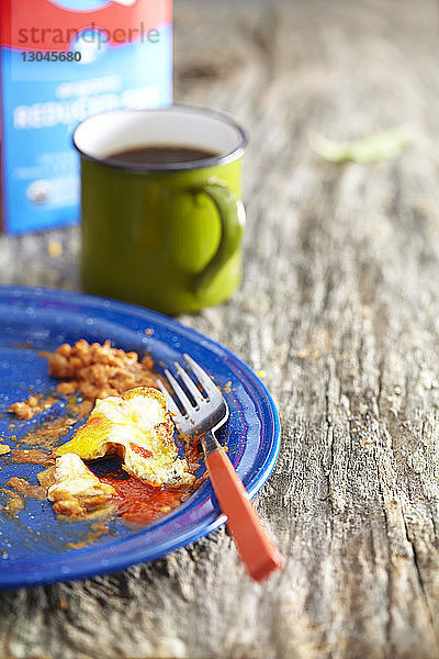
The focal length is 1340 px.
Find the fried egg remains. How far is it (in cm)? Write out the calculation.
Location: (133, 437)
Edge pixels: (89, 416), (194, 478)
Size in the image = √((194 − 89)² + (478 − 416)²) = 122 px
True size ≈ 5.0 cm
Depth = focal length × true size ÷ size in the image = 1340 × 5.0 ÷ 122 = 54.9 cm
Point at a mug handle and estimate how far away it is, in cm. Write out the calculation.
Location: (227, 229)
Edge pixels: (202, 292), (224, 185)
Size in the image = √((224 − 202)² + (292 − 185)²) = 109 px
True size ≈ 5.3 cm
Depth = focal length × true size ÷ size in the image = 1340 × 5.3 ÷ 109 = 65.2 cm
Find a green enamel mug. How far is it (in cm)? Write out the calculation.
Location: (161, 209)
Edge pixels: (155, 110), (172, 314)
Size in the image = √((172 − 155)² + (314 − 110)²) = 205 px
True size ≈ 10.0 cm
Depth = focal length × true size ÷ size in the image = 1340 × 10.0 ÷ 205 = 65.4 cm
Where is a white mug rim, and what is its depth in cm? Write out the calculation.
Location: (170, 165)
Edge pixels: (74, 143), (247, 141)
Size in the image = √((247 − 74)² + (143 − 141)²) = 173 px
True size ≈ 8.4 cm
Depth = focal length × true size ÷ size in the image = 1340 × 8.4 ÷ 173 = 65.1 cm
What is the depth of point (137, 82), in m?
0.74
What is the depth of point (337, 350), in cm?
64.9
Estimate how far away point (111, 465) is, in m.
0.54
